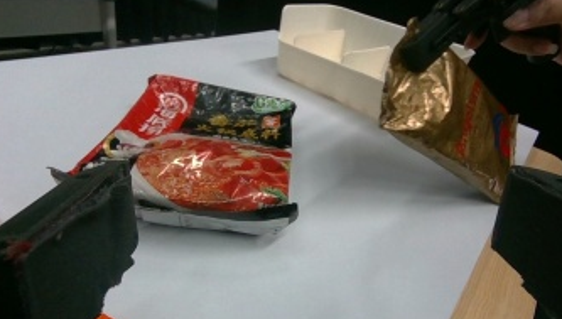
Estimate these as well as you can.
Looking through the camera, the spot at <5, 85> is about 14.4 inches away.
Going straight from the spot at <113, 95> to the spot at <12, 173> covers 5.9 inches.
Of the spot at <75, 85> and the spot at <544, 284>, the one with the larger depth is the spot at <75, 85>.
